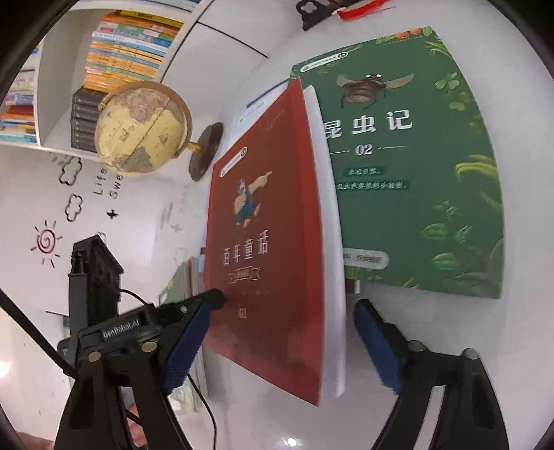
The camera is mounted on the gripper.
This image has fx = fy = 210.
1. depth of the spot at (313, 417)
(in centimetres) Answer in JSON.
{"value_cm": 11.9}
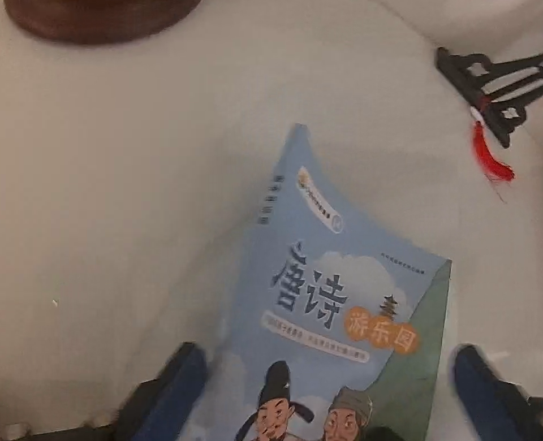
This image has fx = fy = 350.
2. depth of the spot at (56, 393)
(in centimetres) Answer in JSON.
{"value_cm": 11.9}
